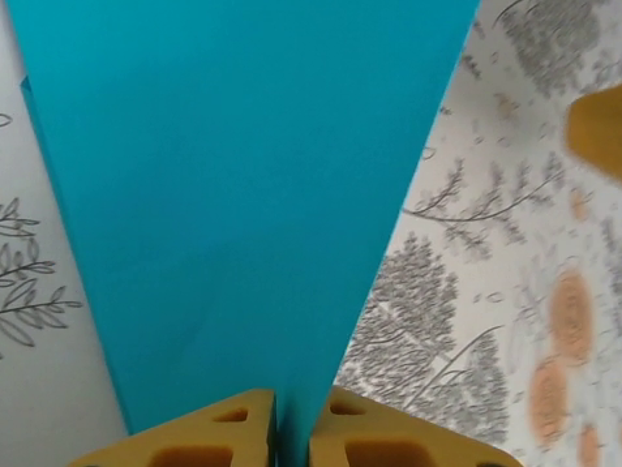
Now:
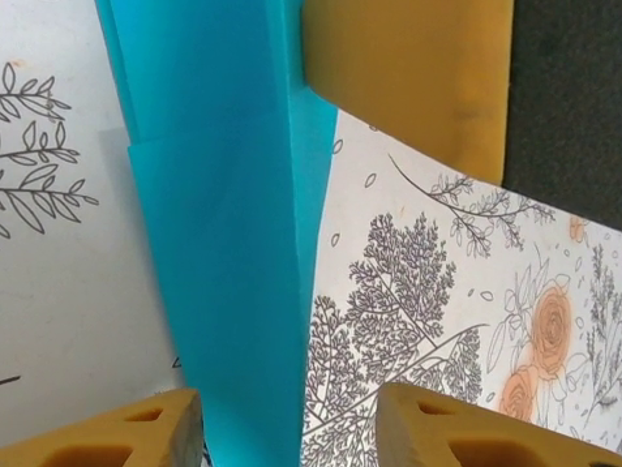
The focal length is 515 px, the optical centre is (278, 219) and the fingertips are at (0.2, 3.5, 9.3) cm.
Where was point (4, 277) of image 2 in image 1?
[2, 396]
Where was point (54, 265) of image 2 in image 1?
[49, 374]
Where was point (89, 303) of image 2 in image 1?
[89, 401]
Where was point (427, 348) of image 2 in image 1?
[441, 365]
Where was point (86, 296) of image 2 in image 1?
[86, 396]
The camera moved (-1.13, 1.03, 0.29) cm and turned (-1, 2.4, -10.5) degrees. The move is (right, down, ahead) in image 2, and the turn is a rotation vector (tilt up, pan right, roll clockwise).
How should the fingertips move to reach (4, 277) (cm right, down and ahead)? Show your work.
Match in image 1: (2, 396)
Lens distortion: small
Corrected for the turn = (2, 396) rotated by (1, -2.4, 10.5) degrees = (-53, 334)
Shift in x = -53 - 4 = -57 px
Pixels from centre = -53 - 278 = -331 px
Depth = (focal length * move right - pixels from centre * move ahead) / shift = (515 * (-1.13) - (-331) * 0.29) / (-57) = (-581.95 - (-95.99)) / (-57) = -485.96 / (-57) = 8.5 cm
Right of the camera = (x - centre x) * depth / focal length = (4 - 278) * 8.5 / 515 = -4.5 cm
Down from the camera = (y - centre y) * depth / focal length = (277 - 219) * 8.5 / 515 = 1.0 cm
Offset = (right, down, depth) - fingertips = (-4.5, 1.0, 8.5) - (0.2, 3.5, 9.3) = (-4.7, -2.5, -0.8) cm
Between the fingers? no
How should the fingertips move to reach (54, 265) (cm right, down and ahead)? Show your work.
Match in image 1: (49, 374)
Lens distortion: small
Corrected for the turn = (49, 374) rotated by (1, -2.4, 10.5) degrees = (0, 320)
Shift in y = 320 - 265 = 55 px
Pixels from centre = 320 - 219 = 101 px
Depth = (focal length * move down - pixels from centre * move ahead) / shift = (515 * 1.03 - 101 * 0.29) / 55 = (530.45 - 29.29) / 55 = 501.16 / 55 = 9.1 cm
Right of the camera = (x - centre x) * depth / focal length = (54 - 278) * 9.1 / 515 = -4.0 cm
Down from the camera = (y - centre y) * depth / focal length = (265 - 219) * 9.1 / 515 = 0.8 cm
Offset = (right, down, depth) - fingertips = (-4.0, 0.8, 9.1) - (0.2, 3.5, 9.3) = (-4.2, -2.7, -0.2) cm
Between the fingers? no
